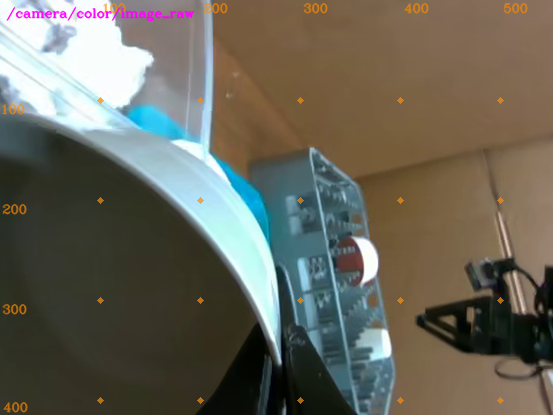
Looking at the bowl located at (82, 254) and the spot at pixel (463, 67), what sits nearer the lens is the bowl located at (82, 254).
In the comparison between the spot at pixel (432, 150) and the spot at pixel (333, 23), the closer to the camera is the spot at pixel (333, 23).
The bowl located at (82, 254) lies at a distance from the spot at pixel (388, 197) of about 1153 mm.
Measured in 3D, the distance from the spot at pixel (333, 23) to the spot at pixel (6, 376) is 610 mm.
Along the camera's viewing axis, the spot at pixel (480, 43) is 664 mm out.
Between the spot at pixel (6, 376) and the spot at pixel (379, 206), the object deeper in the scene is the spot at pixel (379, 206).
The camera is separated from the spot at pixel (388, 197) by 1194 mm.
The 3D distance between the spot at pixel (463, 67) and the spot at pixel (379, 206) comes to 546 mm.
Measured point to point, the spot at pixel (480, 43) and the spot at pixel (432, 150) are 429 mm apart.
